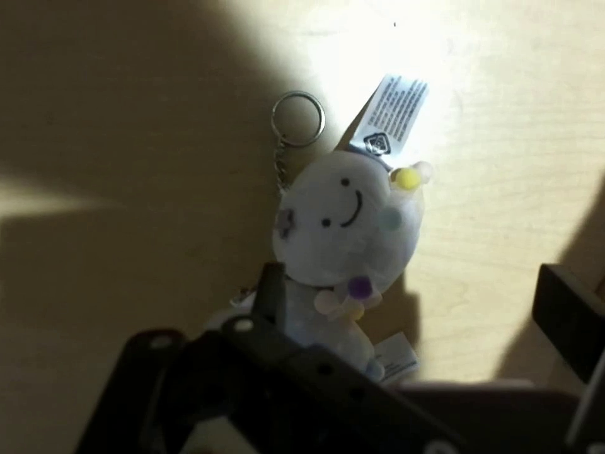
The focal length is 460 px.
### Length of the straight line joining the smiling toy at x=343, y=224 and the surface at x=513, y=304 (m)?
0.139

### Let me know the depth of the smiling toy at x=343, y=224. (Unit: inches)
7.7

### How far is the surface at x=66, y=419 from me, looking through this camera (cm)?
25.5

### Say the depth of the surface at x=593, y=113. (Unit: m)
0.256

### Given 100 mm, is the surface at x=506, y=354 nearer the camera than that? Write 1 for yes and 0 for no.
0

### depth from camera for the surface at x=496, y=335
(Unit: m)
0.271

